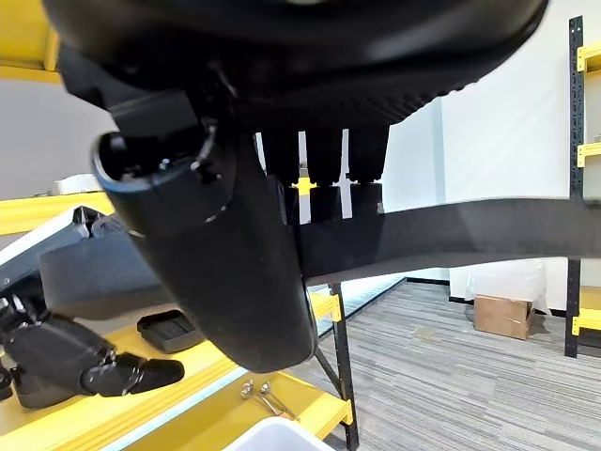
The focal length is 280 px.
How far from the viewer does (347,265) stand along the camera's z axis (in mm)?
91

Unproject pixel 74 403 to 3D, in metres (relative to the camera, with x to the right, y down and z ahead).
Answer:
(-0.407, 0.306, 0.509)

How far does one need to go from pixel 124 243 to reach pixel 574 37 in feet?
5.53

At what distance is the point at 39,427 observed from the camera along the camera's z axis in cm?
45.8

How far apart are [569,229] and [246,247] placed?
10.5 centimetres

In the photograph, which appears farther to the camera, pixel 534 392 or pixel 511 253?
pixel 534 392

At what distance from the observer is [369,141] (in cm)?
9.6

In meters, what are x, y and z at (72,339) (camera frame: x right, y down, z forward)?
(-0.176, 0.082, 0.220)

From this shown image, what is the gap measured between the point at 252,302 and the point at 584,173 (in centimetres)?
172.2

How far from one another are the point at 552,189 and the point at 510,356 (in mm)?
859

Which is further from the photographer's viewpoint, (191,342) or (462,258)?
(191,342)

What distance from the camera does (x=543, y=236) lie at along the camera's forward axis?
0.09m

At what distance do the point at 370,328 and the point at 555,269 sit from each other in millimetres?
1026

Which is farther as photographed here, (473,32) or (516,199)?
(516,199)

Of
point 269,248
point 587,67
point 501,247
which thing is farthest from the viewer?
point 587,67

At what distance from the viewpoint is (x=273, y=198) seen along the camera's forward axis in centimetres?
6.8

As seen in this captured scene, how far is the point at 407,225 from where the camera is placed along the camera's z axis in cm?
9.3

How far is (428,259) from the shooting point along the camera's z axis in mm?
92

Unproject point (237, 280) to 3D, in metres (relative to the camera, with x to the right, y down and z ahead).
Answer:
(-0.015, 0.011, 0.066)

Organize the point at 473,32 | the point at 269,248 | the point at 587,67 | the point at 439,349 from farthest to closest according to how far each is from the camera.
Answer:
the point at 439,349, the point at 587,67, the point at 269,248, the point at 473,32

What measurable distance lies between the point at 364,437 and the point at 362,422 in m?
0.07

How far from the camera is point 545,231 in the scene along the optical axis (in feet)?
0.30

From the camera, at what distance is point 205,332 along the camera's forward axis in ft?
0.26
